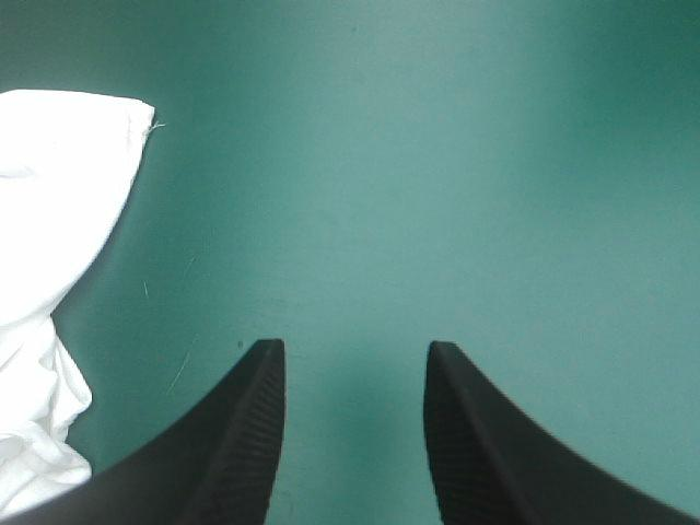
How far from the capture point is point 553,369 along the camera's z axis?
0.342 metres

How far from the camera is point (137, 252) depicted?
0.367 m

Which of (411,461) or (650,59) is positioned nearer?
(411,461)

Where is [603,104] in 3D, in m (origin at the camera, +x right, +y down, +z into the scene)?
(0.181, -0.095, 0.389)

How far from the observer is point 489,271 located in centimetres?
35.9

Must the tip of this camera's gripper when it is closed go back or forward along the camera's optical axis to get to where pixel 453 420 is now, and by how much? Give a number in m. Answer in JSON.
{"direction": "back", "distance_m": 0.027}

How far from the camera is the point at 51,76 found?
1.321 ft

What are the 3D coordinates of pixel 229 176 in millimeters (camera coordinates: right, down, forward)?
(-84, -43, 380)

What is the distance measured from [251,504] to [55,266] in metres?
0.328

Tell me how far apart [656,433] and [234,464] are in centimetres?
33.6

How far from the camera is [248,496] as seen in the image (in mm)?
88

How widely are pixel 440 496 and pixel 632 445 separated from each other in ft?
0.921

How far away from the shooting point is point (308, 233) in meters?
0.369

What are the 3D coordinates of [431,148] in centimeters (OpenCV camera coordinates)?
(5.8, -6.3, 38.3)

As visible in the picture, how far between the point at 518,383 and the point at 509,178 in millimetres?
137

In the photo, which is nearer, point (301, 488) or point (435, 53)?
point (301, 488)

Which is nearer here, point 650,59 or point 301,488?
point 301,488

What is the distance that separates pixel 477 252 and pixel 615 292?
9.1 cm

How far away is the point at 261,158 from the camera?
1.258ft

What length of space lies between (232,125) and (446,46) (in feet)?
0.554

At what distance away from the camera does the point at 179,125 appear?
39.1 cm

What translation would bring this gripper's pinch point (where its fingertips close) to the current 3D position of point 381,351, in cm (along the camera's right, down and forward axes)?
(1.9, 4.1, 22.5)

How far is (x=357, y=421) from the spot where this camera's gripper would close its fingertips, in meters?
0.230

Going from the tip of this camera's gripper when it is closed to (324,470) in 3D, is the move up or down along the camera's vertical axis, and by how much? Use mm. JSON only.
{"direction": "down", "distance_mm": 110}

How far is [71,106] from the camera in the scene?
1.274ft
